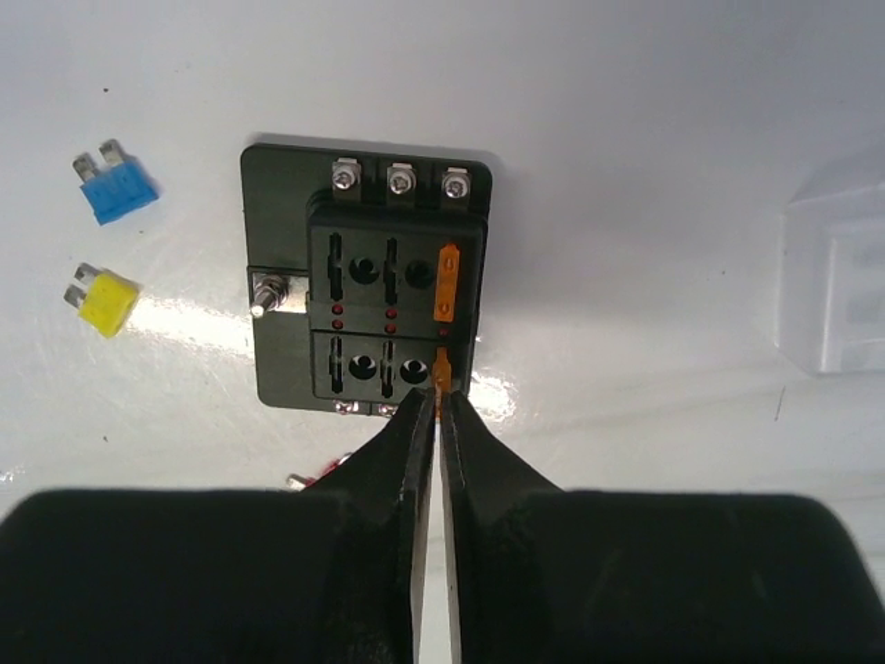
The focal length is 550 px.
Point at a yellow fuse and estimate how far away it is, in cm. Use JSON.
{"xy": [105, 303], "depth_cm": 17.2}
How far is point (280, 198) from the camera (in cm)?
15.3
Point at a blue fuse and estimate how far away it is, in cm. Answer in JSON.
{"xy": [118, 190], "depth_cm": 15.6}
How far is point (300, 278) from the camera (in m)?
0.162
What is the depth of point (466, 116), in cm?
14.6
